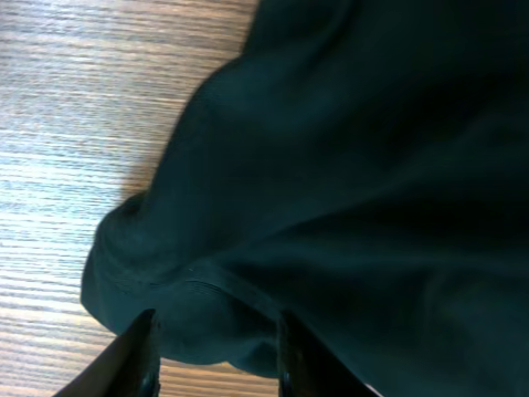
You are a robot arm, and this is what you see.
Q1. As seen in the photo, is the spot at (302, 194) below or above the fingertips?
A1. above

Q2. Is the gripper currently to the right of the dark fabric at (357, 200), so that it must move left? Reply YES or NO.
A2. NO

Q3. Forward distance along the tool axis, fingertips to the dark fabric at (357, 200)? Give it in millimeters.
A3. 44

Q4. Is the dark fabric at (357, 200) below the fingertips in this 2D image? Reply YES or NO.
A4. NO

